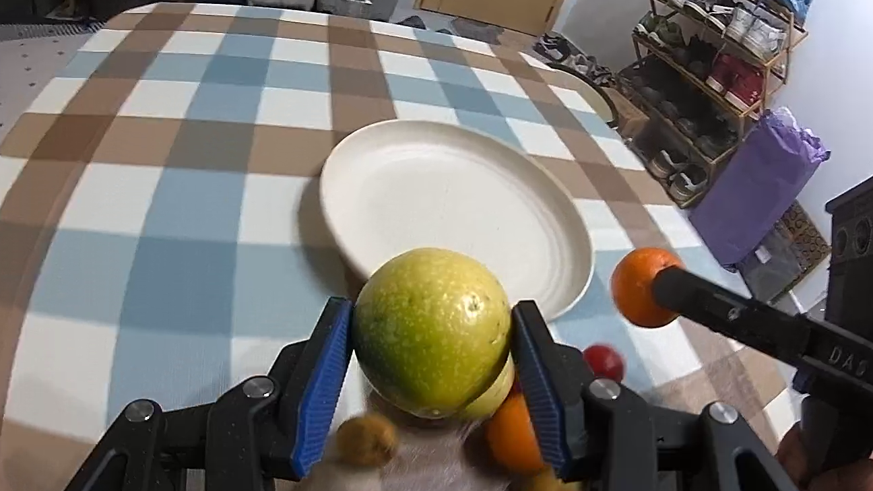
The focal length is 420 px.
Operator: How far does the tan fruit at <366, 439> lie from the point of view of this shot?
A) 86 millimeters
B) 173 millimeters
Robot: B
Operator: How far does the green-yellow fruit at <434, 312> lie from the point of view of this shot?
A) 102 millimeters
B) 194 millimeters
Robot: A
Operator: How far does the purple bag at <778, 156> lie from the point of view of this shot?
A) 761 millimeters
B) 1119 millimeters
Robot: B
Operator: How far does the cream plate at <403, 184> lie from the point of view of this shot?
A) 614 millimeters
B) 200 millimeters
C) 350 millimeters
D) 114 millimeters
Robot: C
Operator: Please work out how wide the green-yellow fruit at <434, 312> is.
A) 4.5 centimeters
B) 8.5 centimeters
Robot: A
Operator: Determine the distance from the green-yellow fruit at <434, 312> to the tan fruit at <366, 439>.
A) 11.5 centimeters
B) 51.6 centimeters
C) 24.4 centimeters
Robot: A
